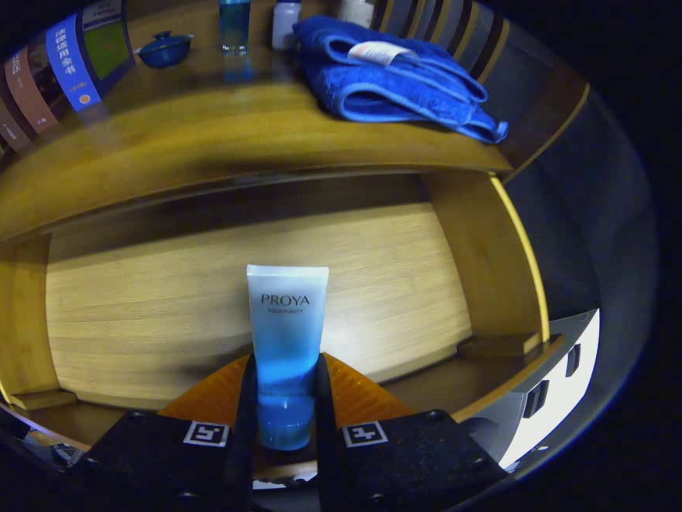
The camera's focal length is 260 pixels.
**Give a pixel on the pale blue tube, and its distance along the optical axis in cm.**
(285, 336), 11.9 centimetres

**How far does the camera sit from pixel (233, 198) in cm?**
23.8 centimetres, roughly.

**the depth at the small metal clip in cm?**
This photo doesn't show any small metal clip.

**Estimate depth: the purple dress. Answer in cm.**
I don't see any purple dress in this image.

